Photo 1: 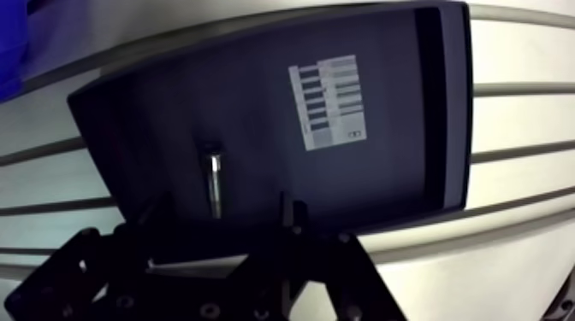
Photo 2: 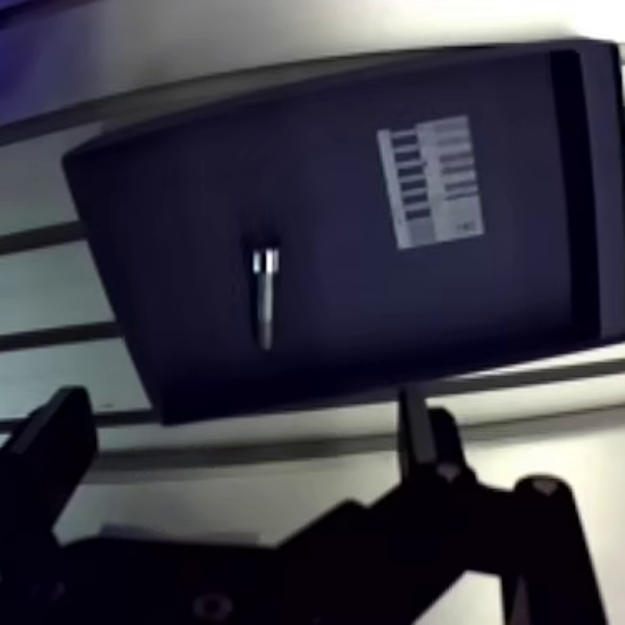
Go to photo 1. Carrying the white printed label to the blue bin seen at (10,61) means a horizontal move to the left in the frame.
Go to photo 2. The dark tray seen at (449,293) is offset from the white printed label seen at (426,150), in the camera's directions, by 1.2 centimetres right, 5.4 centimetres down and 2.8 centimetres forward.
